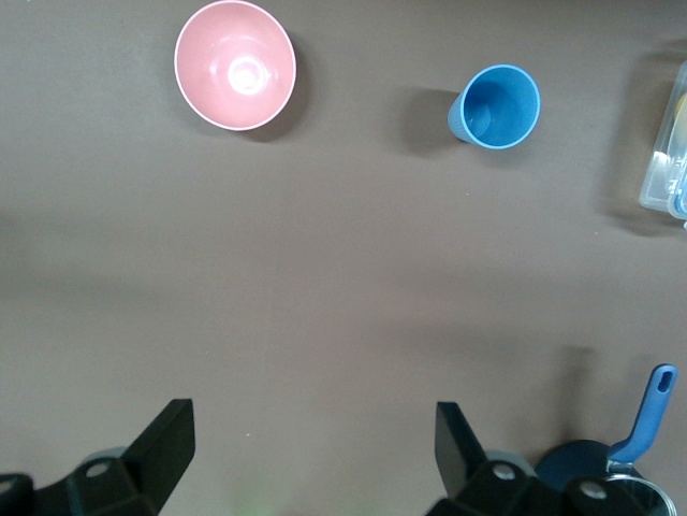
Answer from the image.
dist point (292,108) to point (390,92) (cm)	12.5
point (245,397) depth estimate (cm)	61.4
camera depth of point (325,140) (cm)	53.3
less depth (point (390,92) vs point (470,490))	point (470,490)
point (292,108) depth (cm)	52.4
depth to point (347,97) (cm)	52.2
